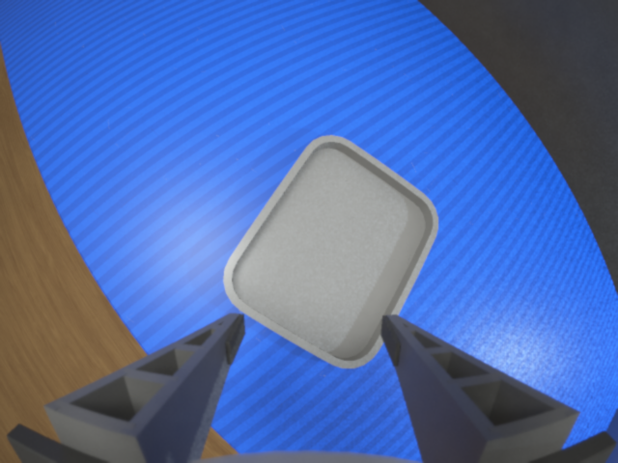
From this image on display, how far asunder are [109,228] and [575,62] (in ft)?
2.200

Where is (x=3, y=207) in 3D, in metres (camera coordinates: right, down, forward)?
(-1.195, -0.092, 0.836)

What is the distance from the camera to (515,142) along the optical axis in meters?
0.334

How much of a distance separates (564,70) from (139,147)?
62.5 centimetres

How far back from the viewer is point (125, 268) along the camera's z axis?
0.221 meters

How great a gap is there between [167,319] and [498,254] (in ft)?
1.049

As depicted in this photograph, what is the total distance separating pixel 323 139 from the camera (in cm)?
25.8

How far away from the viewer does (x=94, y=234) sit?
22.0cm

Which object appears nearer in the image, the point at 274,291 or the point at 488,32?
the point at 274,291

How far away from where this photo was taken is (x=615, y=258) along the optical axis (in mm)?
463

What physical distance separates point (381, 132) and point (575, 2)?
423mm

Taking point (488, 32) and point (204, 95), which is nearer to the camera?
point (204, 95)

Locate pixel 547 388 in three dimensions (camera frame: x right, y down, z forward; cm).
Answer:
(29.2, 19.3, 28.1)

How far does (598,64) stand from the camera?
1.006ft

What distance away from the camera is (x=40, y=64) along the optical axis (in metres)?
0.231

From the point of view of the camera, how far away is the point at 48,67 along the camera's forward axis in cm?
23.3

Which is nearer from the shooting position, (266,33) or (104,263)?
(104,263)
